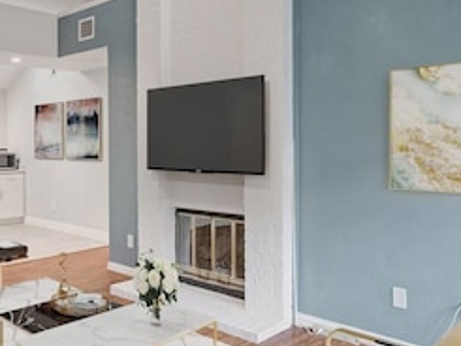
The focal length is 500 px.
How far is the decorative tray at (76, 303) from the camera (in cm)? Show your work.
Edges: (53, 309), (108, 300)
Physical size: about 33.8 cm
Size in pixels = sqrt((108 - 53)^2 + (309 - 300)^2) = 56 px
Depth = focal length * physical size / size in pixels = 500 * 33.8 / 56 = 301.8 cm
